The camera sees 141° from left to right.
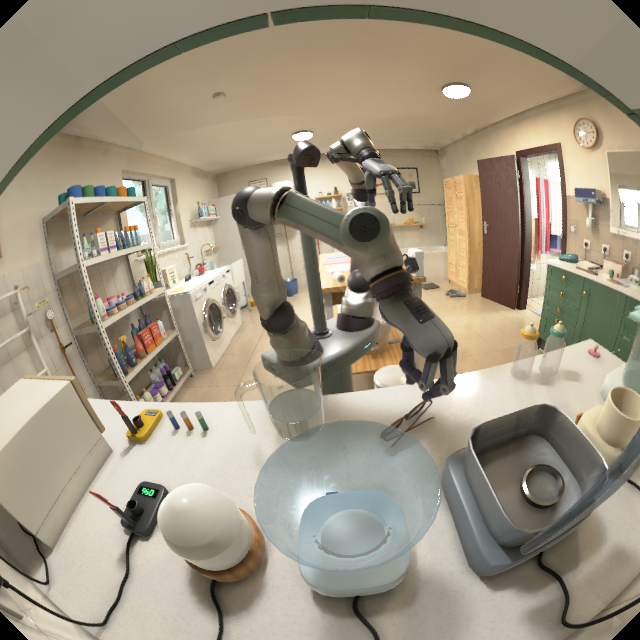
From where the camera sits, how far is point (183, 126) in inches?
73.41

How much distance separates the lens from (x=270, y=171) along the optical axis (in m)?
4.250

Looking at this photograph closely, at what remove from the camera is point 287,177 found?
4.301 metres

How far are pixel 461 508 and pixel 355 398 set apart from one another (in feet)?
1.122

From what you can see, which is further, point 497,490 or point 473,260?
point 473,260

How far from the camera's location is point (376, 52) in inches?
44.17

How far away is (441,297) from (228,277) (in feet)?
9.909

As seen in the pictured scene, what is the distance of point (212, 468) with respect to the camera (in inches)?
15.79

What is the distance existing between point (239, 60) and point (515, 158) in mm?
3025

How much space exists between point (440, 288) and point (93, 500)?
4493mm

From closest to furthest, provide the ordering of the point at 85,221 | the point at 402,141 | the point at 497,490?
1. the point at 497,490
2. the point at 85,221
3. the point at 402,141

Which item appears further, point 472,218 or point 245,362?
point 472,218

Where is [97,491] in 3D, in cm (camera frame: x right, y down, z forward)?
(-45.3, 34.9, 30.8)

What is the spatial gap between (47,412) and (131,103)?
7.184 feet

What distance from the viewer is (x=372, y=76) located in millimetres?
1492

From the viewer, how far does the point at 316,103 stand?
2.016 m

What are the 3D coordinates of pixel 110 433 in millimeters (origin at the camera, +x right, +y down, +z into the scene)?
(-542, 294, 476)

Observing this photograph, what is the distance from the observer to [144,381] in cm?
210.5

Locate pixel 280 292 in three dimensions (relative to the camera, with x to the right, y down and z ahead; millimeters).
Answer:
(-109, -76, 710)

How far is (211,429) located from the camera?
0.503 metres

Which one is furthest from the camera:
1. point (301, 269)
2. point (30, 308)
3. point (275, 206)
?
point (301, 269)

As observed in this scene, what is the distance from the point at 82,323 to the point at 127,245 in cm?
70.2

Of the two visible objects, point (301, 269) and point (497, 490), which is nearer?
point (497, 490)
